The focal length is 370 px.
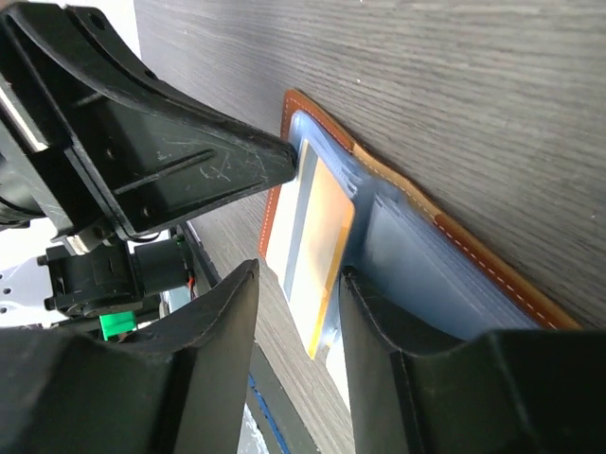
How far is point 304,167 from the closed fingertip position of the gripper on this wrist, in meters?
0.045

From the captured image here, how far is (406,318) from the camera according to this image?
3.54 inches

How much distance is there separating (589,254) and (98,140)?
0.174m

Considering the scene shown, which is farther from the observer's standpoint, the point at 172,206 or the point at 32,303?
the point at 32,303

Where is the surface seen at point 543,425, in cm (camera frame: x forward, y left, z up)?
(3.0, -2.0, -1.6)

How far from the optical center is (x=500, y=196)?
0.309ft

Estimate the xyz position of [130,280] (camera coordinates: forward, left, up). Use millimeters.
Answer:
(401, 189, -59)

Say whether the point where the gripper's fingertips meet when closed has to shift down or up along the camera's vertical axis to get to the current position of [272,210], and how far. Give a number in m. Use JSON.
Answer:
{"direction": "up", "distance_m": 0.027}

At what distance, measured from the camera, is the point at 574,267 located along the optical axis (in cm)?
8.2

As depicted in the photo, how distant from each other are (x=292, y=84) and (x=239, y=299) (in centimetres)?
11.4

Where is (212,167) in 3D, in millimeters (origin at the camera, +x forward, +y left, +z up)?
(165, 41, 26)

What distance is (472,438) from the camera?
40 mm

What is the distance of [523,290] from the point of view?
9.3cm

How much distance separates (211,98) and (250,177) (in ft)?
0.489

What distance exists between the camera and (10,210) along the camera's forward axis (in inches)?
7.08

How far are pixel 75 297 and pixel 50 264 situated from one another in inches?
1.74

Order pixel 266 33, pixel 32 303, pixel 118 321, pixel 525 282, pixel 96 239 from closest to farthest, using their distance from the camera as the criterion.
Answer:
pixel 525 282
pixel 96 239
pixel 266 33
pixel 32 303
pixel 118 321

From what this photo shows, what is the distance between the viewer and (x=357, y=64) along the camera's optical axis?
0.432 feet

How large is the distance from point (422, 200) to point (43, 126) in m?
0.145

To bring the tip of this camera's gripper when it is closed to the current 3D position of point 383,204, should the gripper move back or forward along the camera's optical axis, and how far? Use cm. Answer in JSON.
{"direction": "back", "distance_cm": 2.5}

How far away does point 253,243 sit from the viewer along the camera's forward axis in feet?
0.884

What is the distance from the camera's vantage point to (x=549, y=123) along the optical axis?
81mm

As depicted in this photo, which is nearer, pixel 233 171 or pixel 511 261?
pixel 511 261

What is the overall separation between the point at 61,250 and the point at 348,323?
0.376 meters

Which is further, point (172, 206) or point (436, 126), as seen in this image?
point (172, 206)

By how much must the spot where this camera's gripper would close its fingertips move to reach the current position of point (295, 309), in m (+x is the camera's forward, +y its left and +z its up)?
(0.032, 0.001, -0.023)

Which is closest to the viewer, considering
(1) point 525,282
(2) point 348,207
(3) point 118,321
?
(1) point 525,282
